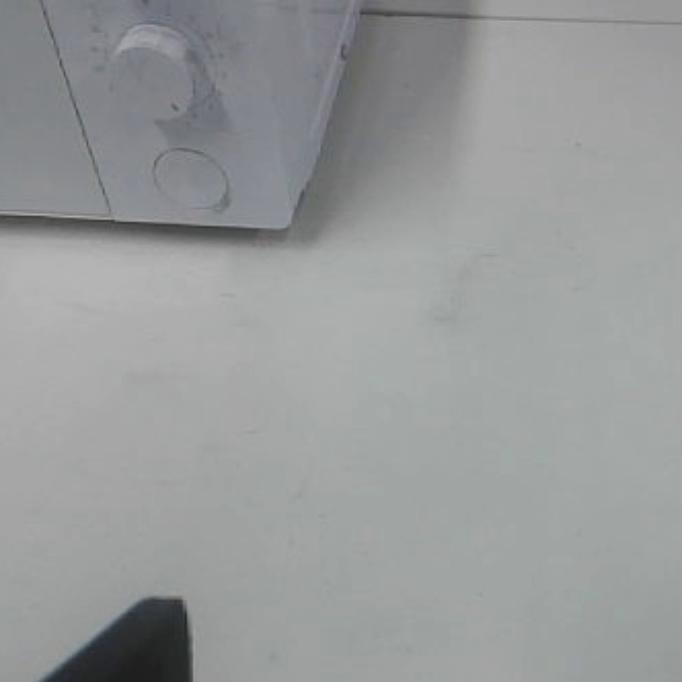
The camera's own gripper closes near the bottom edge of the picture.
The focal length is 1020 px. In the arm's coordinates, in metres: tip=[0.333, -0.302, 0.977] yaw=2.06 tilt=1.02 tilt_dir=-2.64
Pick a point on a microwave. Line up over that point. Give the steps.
Microwave: pixel (1, 72)
Spot straight below the gripper: below the image
Error right in the image ≈ -0.198 m
Error up in the image ≈ 0.359 m
Image right, in the arm's axes = (cos(yaw), sin(yaw)) = (cos(2.06), sin(2.06)) = (-0.470, 0.883)
Image up, in the arm's axes = (-sin(yaw), cos(yaw)) = (-0.883, -0.470)
Move = error right × image right + error up × image up = -0.198 × (-0.470, 0.883) + 0.359 × (-0.883, -0.470) = (-0.224, -0.344) m
Goal = tip + move = (0.333, -0.302) + (-0.224, -0.344) = (0.109, -0.646) m
Distance to move = √((-0.224)² + (-0.344)²) = 0.411 m
Lined up before the move (within 0.02 m)? 0.411 ≥ 0.02, so no
